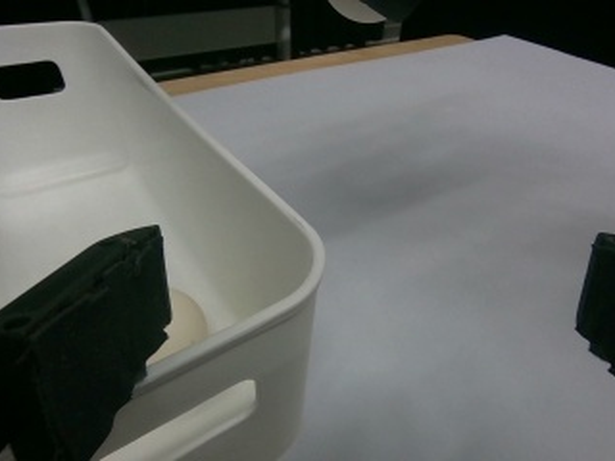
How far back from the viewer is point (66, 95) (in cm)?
28.9

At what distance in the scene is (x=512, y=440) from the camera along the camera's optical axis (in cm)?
16.6

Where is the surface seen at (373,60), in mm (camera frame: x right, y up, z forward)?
(85, 216, 525)

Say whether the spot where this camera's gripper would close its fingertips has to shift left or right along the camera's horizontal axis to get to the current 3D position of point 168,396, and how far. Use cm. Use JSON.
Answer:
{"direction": "left", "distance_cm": 4.3}

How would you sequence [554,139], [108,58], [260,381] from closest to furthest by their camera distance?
[260,381]
[108,58]
[554,139]

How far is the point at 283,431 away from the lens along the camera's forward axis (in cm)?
14.3

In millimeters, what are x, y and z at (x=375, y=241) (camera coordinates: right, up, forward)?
(43, -7, 261)

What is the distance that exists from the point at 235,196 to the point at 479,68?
483 millimetres

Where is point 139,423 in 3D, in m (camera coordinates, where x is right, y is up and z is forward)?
(-0.030, -0.034, 0.076)

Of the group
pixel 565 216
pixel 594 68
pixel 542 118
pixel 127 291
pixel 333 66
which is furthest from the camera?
pixel 594 68

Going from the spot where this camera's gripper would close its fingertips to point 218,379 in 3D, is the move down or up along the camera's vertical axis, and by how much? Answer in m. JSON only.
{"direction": "down", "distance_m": 0.027}

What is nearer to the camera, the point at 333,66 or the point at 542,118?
the point at 542,118

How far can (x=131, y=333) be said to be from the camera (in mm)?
68

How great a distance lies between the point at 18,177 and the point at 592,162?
17.54 inches

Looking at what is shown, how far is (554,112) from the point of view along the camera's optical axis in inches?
16.59

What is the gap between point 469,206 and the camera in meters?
0.291

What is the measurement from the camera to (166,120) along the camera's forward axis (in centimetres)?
19.2

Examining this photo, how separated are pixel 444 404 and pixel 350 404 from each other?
4.1 centimetres

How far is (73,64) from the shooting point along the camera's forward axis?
0.283 metres

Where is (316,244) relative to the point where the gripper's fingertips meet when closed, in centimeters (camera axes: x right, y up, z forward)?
(-1.5, 0.4, 0.1)

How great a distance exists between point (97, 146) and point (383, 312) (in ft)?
0.786

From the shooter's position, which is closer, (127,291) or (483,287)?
(127,291)

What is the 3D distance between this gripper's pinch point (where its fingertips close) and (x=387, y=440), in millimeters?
96

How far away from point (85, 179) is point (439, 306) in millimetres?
253

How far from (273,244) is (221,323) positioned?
8.8cm

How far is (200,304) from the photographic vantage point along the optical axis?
218 millimetres

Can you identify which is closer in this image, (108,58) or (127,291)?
(127,291)
